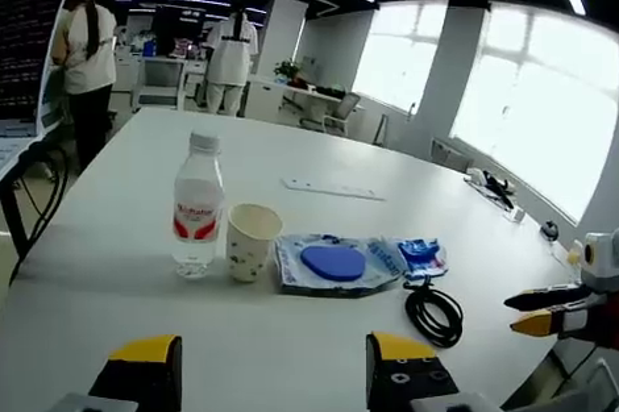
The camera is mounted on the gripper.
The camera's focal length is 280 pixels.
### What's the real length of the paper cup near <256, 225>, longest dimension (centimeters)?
9.7 centimeters

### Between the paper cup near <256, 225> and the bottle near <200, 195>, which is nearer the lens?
The bottle

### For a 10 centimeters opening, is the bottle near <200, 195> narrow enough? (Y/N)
Y

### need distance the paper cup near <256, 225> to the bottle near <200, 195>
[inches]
4.0 inches

